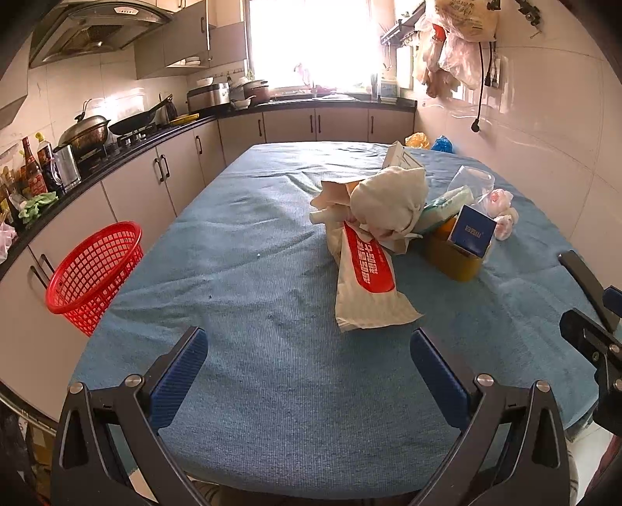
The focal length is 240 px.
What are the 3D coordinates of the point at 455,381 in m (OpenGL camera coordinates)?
(0.051, -0.043, -0.063)

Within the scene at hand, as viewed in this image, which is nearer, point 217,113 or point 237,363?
point 237,363

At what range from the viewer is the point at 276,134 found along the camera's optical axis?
1540 mm

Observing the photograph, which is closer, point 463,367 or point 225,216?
point 463,367

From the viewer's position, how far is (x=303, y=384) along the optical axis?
0.137 meters

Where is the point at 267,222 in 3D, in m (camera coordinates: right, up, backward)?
(-0.052, 0.044, -0.289)

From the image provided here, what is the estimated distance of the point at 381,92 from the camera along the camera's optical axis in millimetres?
1583

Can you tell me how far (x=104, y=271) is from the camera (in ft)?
1.090

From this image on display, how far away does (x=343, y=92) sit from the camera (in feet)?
5.624

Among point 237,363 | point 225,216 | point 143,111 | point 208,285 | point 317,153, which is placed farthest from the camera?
point 143,111

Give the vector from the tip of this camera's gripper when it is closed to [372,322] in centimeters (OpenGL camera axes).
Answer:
(4.2, -0.7, -2.0)

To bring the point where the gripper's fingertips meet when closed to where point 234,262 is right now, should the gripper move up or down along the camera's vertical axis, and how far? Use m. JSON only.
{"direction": "up", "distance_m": 0.031}

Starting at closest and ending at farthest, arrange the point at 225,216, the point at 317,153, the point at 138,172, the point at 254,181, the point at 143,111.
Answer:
the point at 225,216 < the point at 254,181 < the point at 317,153 < the point at 138,172 < the point at 143,111

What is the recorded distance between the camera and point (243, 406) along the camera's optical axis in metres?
0.125

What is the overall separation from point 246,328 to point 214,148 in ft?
5.546

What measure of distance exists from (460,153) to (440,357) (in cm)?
112.1

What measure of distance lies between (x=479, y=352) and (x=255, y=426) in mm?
168

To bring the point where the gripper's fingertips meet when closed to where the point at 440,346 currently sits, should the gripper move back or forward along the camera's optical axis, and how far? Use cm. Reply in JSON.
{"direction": "back", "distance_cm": 4.8}

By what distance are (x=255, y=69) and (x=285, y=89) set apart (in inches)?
14.87

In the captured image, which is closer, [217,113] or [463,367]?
[463,367]

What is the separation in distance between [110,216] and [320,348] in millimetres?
965

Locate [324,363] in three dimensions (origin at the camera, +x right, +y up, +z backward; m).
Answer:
(0.010, -0.070, -0.149)

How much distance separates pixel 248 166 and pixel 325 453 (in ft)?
1.662

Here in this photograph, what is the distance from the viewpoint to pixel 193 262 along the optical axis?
0.233m

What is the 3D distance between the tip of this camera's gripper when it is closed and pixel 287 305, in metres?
0.061

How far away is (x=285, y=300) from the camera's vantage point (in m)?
0.193

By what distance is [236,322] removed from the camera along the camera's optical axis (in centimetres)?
17.7
